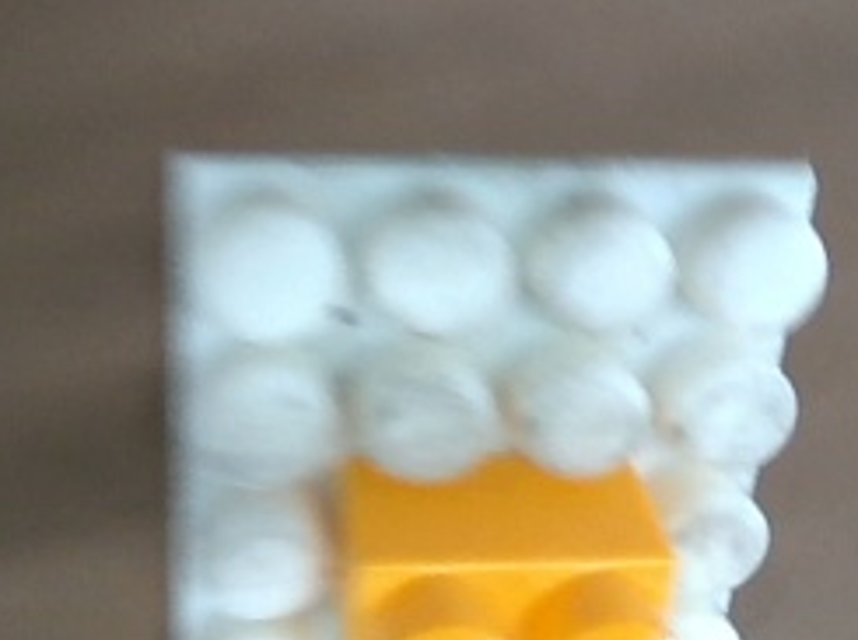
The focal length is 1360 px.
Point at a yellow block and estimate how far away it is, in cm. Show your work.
Position in the image: (509, 575)
Opposite edges: (343, 604), (668, 589)
Size in pixels = sqrt((668 - 343)**2 + (604 - 589)**2) = 325 px
Actual size ~ 6.1 cm
Distance from the camera = focal length * actual size / size in pixels = 1360 * 6.1 / 325 = 25.5 cm
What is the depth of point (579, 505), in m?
0.264
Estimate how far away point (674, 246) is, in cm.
26.1
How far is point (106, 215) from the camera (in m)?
0.256
